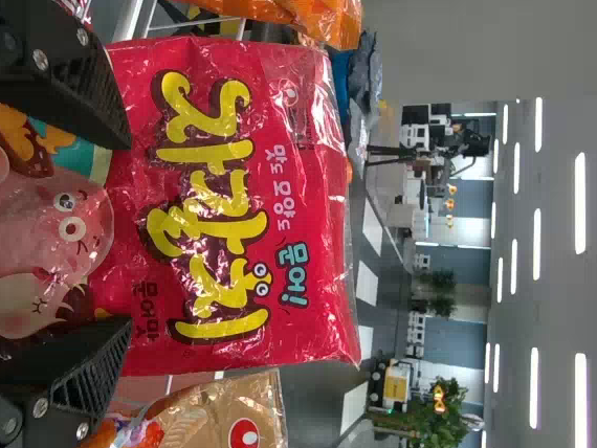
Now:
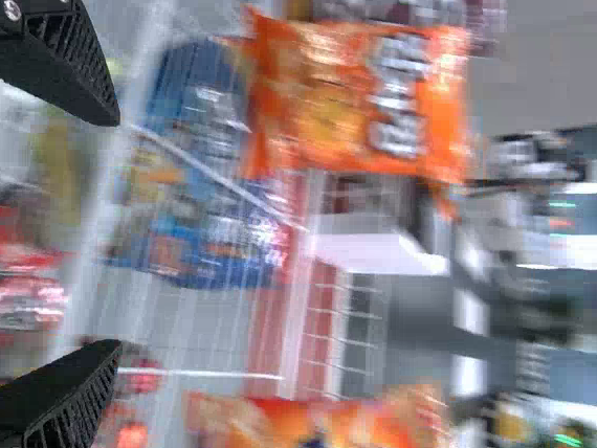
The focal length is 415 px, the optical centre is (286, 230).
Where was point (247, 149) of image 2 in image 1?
out of view
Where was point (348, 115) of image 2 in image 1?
out of view
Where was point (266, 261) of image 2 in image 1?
hidden
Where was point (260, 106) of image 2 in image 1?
out of view
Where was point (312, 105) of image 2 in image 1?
out of view
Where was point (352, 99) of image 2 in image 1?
out of view
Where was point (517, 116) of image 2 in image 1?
[427, 84]
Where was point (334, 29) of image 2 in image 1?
out of view
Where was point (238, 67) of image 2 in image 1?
out of view
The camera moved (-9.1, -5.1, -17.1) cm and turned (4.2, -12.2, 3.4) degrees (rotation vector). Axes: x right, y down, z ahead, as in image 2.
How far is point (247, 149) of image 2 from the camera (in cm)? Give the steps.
Same point in image 1: out of view, so can't triangulate
Estimated depth ≈ 39.8 cm
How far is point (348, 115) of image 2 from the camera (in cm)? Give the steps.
Same point in image 1: out of view, so can't triangulate
Estimated depth ≈ 38.6 cm
